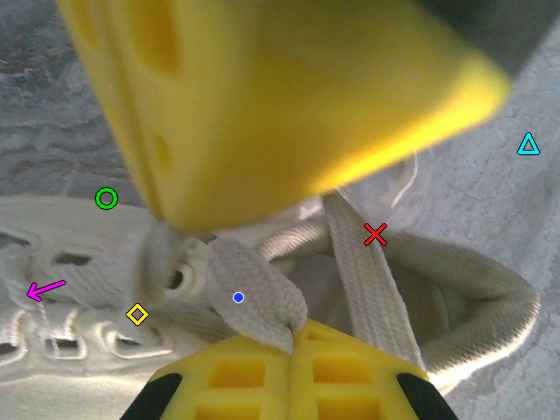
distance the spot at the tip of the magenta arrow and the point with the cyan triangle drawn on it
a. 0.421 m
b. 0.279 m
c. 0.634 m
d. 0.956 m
b
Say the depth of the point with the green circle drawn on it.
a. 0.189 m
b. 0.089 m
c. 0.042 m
a
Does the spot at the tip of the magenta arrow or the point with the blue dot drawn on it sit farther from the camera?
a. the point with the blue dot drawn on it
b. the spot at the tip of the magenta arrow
b
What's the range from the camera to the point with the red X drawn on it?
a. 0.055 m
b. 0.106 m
b
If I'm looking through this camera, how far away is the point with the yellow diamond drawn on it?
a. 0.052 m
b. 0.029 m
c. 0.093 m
c
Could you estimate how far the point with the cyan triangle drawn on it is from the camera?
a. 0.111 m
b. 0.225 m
b
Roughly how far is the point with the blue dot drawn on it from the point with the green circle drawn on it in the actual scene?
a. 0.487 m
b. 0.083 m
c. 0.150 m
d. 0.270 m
c
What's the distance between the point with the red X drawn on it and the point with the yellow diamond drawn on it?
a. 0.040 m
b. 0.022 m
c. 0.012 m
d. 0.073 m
d
